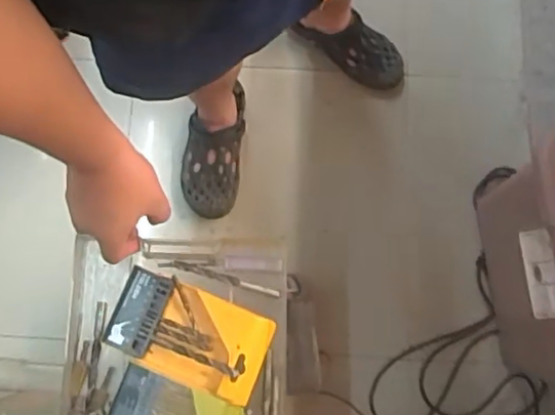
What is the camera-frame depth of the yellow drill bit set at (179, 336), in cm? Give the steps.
Edge pixels: (116, 305), (262, 367)
Physical size across the view ≈ 17.3 cm
Size in pixels = √((262 − 116)² + (367 − 305)²) = 159 px
Focal length ≈ 620 px
Distance = focal length × physical size ÷ size in pixels = 620 × 17.3 ÷ 159 = 67.5 cm
